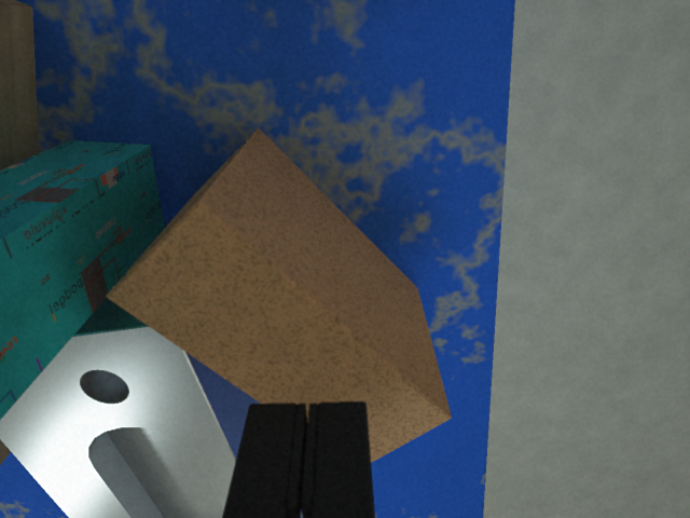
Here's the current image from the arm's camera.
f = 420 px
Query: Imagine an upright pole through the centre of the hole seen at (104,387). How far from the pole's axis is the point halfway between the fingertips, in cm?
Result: 7.8 centimeters
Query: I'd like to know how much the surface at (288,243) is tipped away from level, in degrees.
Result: 90°
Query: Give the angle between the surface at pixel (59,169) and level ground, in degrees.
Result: 90°
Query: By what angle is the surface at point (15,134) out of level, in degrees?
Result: 90°
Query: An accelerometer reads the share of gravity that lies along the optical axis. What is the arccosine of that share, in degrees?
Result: 30°
